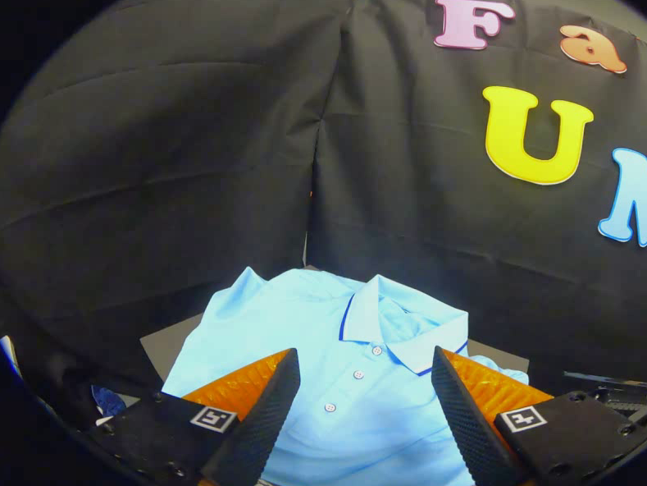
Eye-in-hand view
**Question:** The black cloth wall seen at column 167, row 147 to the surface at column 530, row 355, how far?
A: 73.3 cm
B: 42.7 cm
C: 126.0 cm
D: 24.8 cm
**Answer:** C

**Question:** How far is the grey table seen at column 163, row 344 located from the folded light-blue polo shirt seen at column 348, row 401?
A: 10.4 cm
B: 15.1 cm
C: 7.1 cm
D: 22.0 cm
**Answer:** D

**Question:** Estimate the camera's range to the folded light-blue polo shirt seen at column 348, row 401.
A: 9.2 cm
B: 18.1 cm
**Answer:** B

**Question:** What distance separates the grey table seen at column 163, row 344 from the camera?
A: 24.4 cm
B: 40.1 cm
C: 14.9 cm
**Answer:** A

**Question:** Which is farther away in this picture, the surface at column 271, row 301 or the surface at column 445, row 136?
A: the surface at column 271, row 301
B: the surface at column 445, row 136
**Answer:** B

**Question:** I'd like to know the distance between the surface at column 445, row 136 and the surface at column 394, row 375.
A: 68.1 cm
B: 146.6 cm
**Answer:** A

